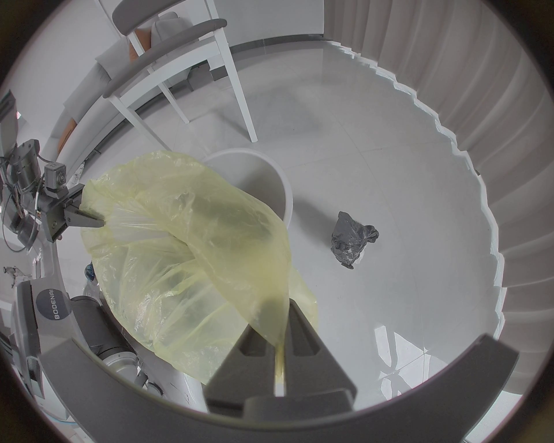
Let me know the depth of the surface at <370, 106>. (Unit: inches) roughly 22.6 in
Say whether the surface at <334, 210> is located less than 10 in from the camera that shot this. no
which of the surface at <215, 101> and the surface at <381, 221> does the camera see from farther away the surface at <215, 101>
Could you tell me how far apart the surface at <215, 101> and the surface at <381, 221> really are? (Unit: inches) roughly 41.4 in
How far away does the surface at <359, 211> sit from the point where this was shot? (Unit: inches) roughly 17.4 in
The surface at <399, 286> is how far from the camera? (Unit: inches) roughly 14.2 in
